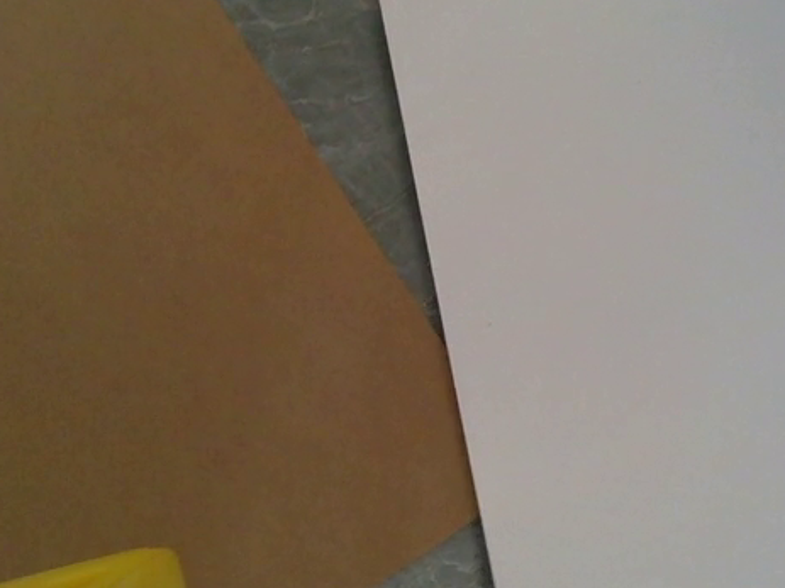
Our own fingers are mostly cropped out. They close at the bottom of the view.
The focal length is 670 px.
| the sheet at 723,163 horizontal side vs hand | Right. |
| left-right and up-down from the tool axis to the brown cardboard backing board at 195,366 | Left by 13 centimetres / down by 6 centimetres. |
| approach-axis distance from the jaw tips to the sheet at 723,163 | 30 centimetres. |
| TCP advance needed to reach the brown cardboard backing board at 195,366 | 18 centimetres. |
